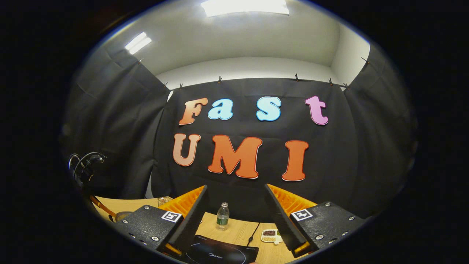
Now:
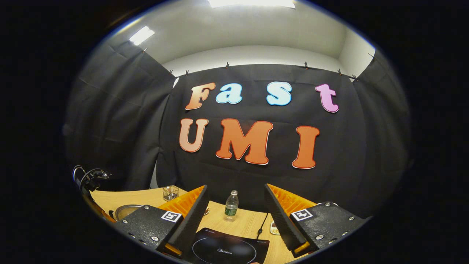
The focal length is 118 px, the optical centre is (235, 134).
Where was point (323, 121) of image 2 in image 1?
[312, 135]
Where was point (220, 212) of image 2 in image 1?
[213, 222]
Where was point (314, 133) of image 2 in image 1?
[303, 147]
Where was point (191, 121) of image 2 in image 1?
[184, 136]
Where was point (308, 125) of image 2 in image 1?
[297, 139]
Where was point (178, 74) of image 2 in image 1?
[173, 88]
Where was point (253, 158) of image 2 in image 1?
[243, 172]
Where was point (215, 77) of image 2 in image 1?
[208, 91]
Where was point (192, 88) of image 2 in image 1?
[186, 103]
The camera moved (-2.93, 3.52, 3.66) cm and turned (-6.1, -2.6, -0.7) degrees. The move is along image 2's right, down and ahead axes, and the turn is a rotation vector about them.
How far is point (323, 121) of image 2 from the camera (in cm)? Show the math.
Match in image 1: (312, 135)
Lens distortion: too large to triangulate
Depth by eye ≈ 65.0 cm
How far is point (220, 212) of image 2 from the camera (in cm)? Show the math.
Match in image 1: (213, 222)
Lens distortion: too large to triangulate
Depth by eye ≈ 55.1 cm
